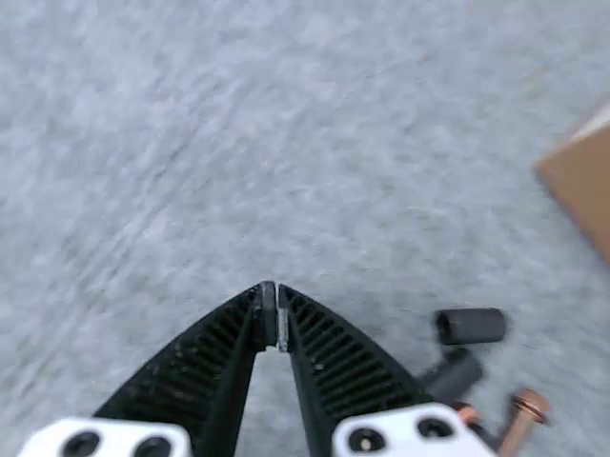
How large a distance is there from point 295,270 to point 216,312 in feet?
0.320

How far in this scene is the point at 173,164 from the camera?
20.6 cm

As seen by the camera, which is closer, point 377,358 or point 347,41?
point 377,358

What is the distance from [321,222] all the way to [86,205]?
4.28 inches

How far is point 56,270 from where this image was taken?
0.182m

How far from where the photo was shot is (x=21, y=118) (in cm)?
19.6

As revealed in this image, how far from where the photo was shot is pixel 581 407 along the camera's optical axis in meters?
0.221

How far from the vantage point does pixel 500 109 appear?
262 mm

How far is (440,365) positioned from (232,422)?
0.144m

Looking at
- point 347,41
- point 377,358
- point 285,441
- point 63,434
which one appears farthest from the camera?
point 347,41

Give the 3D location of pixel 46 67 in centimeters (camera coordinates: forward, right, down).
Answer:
(20.6, -11.7, -7.4)

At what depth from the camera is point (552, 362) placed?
22.5 centimetres

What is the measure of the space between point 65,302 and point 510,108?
0.261 meters

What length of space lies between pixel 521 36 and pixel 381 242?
176 millimetres

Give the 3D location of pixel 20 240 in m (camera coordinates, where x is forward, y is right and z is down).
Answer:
(0.182, -0.115, 0.007)

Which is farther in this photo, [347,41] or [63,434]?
[347,41]

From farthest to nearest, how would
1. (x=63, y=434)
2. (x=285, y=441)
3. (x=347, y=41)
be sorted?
1. (x=347, y=41)
2. (x=285, y=441)
3. (x=63, y=434)

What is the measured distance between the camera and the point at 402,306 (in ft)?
0.713

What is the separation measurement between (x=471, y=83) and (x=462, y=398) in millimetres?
178

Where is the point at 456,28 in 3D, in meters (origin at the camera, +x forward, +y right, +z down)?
(0.272, 0.101, -0.122)

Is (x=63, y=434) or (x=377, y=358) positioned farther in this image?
(x=377, y=358)

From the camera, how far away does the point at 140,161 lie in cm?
20.2

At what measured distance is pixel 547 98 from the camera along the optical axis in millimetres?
270
